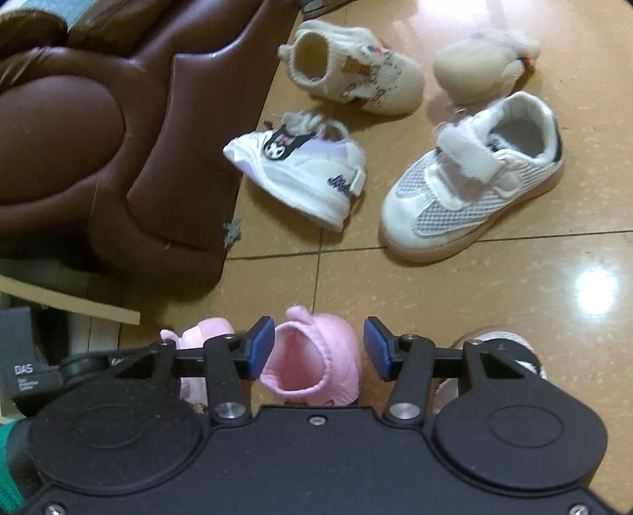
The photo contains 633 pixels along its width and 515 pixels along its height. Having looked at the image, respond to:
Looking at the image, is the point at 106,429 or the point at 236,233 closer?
the point at 106,429

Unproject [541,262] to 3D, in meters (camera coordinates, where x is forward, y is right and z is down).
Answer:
(0.165, 0.158, 0.003)

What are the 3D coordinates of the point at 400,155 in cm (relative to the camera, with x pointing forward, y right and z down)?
(25.5, 7.6, -9.5)

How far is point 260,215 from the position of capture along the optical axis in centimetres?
34.3

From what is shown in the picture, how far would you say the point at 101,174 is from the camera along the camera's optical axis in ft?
0.725

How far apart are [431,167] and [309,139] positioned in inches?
4.13

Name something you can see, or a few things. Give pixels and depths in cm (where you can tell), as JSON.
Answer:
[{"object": "brown sofa", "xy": [99, 139], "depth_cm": 21.4}, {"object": "white cartoon shoe", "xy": [301, 170], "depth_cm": 23.0}, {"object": "white mesh shoe", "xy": [471, 178]}]

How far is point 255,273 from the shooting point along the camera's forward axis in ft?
1.057

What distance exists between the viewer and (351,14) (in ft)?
1.224

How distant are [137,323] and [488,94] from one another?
17.05 inches

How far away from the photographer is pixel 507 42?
0.163m

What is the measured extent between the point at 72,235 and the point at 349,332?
10.99 inches

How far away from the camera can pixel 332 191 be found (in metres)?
0.229

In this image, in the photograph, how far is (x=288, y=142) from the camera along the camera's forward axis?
0.243m

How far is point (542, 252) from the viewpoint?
0.166 m

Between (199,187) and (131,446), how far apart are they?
12.70 inches

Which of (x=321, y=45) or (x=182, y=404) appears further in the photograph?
(x=321, y=45)
